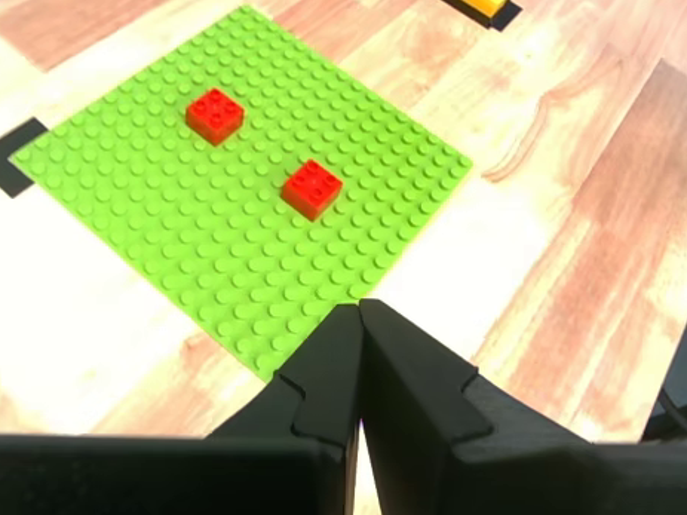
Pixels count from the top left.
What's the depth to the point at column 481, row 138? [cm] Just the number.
51.1
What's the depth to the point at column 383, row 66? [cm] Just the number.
52.7
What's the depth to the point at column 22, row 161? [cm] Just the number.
39.3
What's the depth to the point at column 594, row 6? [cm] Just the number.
65.1
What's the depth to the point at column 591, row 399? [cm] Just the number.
41.5
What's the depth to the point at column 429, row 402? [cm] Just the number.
6.8
